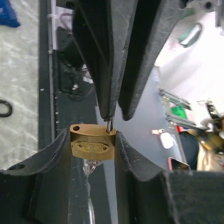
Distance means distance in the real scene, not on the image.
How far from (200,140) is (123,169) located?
99.2 cm

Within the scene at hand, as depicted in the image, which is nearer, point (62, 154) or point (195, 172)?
point (195, 172)

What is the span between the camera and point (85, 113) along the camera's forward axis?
0.446 meters

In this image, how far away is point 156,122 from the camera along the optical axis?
27.04 inches

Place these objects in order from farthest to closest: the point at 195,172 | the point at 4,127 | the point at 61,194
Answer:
1. the point at 4,127
2. the point at 61,194
3. the point at 195,172

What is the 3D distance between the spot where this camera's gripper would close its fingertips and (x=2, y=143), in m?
0.224

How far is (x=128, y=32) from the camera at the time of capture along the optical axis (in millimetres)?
99

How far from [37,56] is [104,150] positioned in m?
0.347

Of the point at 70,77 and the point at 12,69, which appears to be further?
the point at 70,77

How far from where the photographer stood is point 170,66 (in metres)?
1.386

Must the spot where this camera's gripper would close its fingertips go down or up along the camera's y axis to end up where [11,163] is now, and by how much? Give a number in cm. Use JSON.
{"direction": "down", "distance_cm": 6.7}

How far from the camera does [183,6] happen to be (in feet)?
0.332

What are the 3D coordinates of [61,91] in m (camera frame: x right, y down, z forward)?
(-0.116, -0.047, 0.417)

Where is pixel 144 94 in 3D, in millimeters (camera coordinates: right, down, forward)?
(125, -67, 707)

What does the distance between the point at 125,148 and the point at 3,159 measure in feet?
0.861

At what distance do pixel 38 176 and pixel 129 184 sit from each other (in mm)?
31

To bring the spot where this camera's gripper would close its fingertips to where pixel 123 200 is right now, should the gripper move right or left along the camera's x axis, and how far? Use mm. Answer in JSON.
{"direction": "right", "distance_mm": 18}

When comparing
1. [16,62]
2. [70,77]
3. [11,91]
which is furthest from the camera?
[70,77]

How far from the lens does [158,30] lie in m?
0.101

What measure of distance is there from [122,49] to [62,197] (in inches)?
3.45

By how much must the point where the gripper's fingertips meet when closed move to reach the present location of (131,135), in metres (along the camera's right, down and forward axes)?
(0.070, 0.050, 0.398)

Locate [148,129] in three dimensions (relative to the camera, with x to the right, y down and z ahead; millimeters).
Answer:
(122, 61, 627)

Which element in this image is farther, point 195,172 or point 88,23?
point 88,23

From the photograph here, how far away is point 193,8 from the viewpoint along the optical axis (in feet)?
2.258

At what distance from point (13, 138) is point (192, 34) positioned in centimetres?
80.4

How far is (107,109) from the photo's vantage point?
11.5 centimetres

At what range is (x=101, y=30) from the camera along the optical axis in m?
0.113
